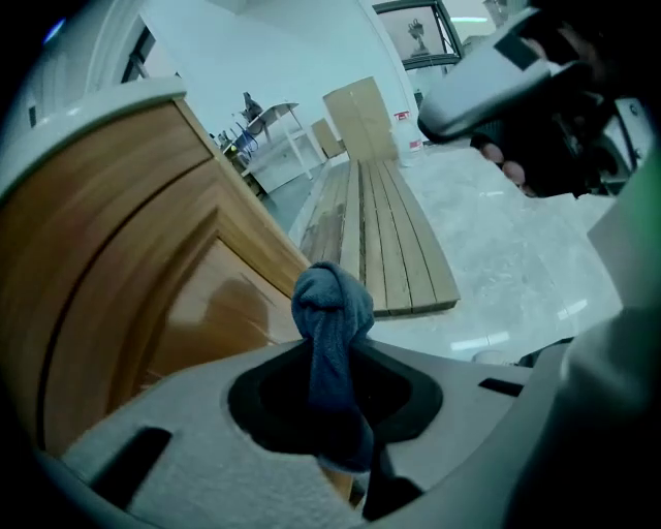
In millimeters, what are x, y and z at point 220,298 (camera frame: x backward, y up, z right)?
(-108, -28, -88)

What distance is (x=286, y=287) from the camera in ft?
0.580

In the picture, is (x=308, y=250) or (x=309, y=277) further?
(x=308, y=250)

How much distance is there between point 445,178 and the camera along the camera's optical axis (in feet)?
3.344

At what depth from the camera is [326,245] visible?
2.522 ft

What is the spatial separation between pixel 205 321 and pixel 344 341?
0.334ft

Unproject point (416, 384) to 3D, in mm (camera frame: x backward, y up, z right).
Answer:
(-52, -52, 37)

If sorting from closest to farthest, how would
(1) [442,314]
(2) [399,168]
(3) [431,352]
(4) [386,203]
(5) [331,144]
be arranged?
(3) [431,352]
(1) [442,314]
(4) [386,203]
(2) [399,168]
(5) [331,144]

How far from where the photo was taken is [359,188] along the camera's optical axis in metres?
1.090

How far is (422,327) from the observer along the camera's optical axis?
0.518 metres

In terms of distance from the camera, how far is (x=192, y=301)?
88 millimetres

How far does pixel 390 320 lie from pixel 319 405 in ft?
1.872

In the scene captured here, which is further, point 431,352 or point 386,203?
point 386,203

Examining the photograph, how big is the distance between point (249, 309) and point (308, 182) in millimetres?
1525

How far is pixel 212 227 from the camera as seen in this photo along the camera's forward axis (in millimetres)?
107

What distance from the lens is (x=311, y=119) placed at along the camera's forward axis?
1.455 metres

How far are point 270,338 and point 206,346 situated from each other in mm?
65

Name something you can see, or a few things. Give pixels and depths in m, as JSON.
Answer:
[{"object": "blue cloth", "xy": [332, 316], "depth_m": 0.102}]
